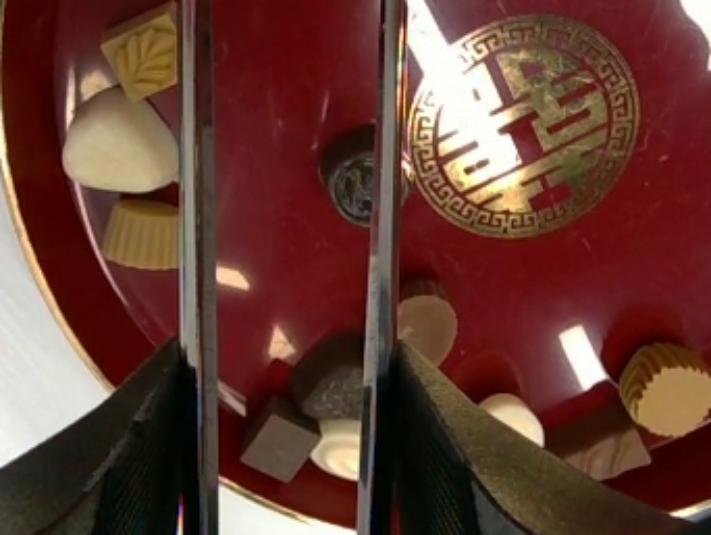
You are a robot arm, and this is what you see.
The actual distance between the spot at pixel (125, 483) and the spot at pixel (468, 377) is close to 21.3 centimeters.
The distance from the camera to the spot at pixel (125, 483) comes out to 8.9 centimeters.
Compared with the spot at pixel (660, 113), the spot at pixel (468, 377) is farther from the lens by 4.1 centimeters.
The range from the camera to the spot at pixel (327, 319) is 27.7 centimeters.
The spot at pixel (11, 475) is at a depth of 8.5 centimeters.
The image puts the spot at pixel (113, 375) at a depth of 25.8 centimeters.
